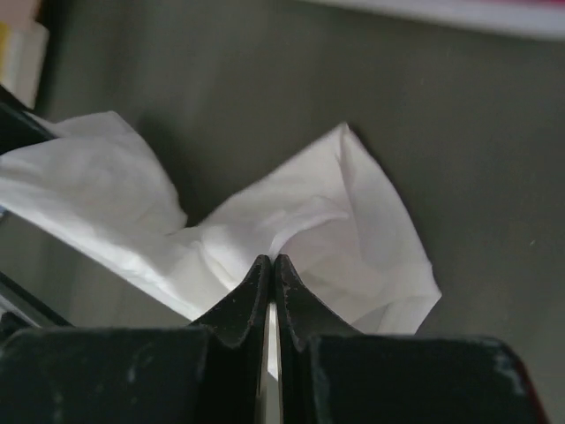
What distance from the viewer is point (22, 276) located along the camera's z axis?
1.745 ft

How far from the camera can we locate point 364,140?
0.972 feet

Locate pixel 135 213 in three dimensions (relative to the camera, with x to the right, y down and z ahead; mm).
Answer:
(-131, -1, 308)

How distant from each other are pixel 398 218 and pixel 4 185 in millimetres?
301

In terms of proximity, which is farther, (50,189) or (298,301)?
(50,189)

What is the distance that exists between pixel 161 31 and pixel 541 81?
1.179ft

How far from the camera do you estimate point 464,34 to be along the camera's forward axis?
258 millimetres

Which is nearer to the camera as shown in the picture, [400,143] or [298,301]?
[298,301]

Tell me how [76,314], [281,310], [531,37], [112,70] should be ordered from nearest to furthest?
[281,310]
[531,37]
[112,70]
[76,314]

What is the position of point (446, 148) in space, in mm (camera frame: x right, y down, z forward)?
(129, -52, 270)

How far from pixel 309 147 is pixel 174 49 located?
0.195 meters

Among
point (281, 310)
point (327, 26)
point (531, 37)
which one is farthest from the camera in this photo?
point (327, 26)

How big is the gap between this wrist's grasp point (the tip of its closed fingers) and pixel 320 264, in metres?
0.154

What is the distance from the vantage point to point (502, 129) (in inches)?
9.97

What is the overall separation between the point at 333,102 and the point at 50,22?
0.409 m

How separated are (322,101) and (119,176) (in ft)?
0.636

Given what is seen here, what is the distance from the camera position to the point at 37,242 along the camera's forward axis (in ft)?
1.662

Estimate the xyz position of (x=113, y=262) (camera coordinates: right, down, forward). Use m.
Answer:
(-0.133, 0.038, 0.270)

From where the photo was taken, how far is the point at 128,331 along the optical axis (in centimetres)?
3.4

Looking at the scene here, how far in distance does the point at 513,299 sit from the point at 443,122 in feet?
0.477

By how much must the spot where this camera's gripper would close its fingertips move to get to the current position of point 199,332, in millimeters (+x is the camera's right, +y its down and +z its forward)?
(-4, -9, -115)

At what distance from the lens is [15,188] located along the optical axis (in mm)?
252

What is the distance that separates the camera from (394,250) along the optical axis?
288mm

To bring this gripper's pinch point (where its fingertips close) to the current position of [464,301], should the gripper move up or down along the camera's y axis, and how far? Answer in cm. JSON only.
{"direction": "down", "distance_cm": 4.9}

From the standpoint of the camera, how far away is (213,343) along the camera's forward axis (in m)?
0.036

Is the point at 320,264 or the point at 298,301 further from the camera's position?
the point at 320,264

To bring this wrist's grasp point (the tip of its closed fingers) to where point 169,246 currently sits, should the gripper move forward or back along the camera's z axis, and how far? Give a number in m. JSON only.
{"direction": "forward", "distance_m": 0.139}
